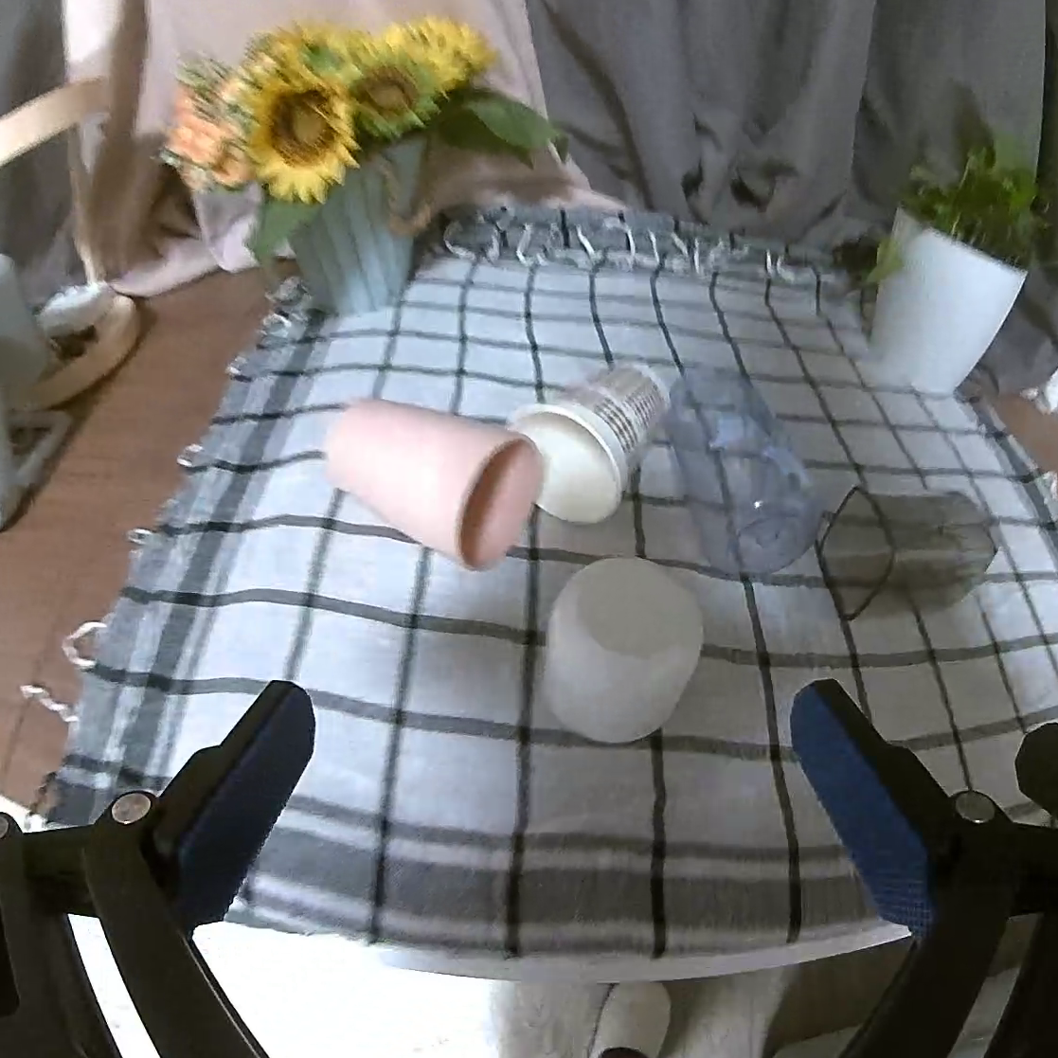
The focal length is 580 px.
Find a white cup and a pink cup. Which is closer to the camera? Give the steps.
White cup: pixel (624, 627), depth ≈ 22.0 cm
Pink cup: pixel (456, 481), depth ≈ 26.0 cm
Compare the depths: 22.0 < 26.0
Answer: white cup
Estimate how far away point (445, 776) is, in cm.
23.3
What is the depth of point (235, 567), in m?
0.30
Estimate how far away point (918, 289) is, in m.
0.41
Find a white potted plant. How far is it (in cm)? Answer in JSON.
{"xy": [961, 246], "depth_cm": 34.8}
